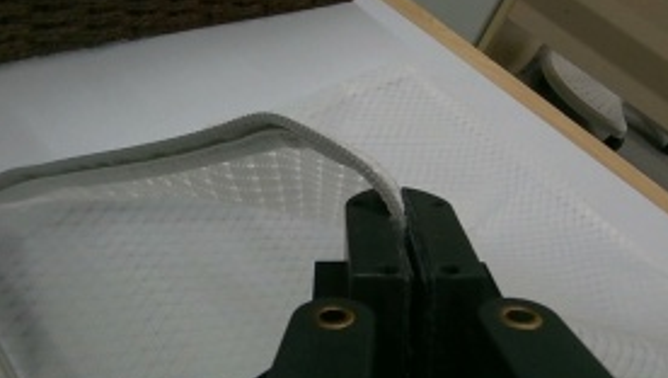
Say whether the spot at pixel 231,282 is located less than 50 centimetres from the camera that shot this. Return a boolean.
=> true
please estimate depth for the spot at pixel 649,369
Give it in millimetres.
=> 261 millimetres
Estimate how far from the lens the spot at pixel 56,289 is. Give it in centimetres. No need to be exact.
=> 20 centimetres
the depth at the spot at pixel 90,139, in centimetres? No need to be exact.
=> 26 centimetres
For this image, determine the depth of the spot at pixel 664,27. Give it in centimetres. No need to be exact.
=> 120 centimetres
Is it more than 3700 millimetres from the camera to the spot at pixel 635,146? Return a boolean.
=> false
